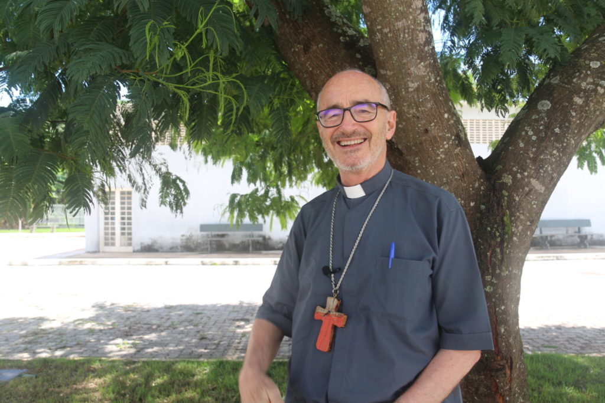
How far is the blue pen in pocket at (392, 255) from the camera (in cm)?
164.6
